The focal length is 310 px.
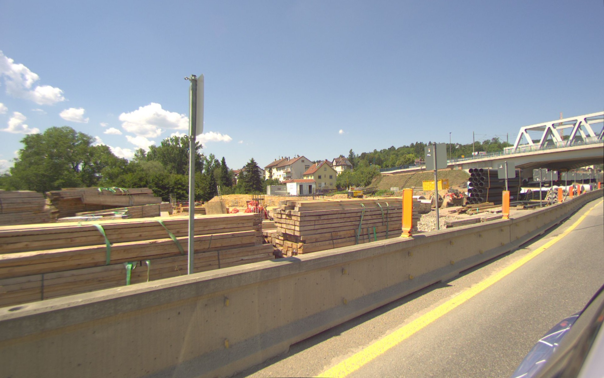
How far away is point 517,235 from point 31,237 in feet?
34.7

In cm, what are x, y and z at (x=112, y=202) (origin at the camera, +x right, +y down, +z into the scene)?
(-739, 66, 1243)

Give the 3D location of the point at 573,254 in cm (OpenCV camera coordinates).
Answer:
(635, 154, 719)

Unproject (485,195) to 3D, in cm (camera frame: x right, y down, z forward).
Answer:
(1329, 66, 2211)

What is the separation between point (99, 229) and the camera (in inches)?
196

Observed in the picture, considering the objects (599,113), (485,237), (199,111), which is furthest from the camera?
(599,113)

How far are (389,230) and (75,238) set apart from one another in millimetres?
7984

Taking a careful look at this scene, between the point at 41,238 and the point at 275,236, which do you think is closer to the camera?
the point at 41,238

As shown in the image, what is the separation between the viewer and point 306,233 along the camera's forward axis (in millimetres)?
7771

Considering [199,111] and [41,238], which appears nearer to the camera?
[199,111]

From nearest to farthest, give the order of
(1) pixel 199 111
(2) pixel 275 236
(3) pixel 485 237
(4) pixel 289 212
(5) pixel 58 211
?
(1) pixel 199 111 → (3) pixel 485 237 → (4) pixel 289 212 → (2) pixel 275 236 → (5) pixel 58 211

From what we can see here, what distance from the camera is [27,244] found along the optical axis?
453 centimetres

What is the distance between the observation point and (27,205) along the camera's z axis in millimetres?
8803

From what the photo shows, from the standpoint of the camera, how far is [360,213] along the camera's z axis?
8915mm

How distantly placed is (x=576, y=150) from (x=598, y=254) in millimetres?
69686

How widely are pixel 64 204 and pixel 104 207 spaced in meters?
1.63

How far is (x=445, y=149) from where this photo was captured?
20.8ft

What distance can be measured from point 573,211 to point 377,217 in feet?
46.3

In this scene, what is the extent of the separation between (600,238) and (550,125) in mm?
89296

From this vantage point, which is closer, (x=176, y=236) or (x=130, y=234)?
(x=130, y=234)

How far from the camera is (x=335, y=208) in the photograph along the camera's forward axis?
8415 millimetres

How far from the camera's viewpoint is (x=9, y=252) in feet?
14.5

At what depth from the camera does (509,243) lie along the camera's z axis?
25.3ft
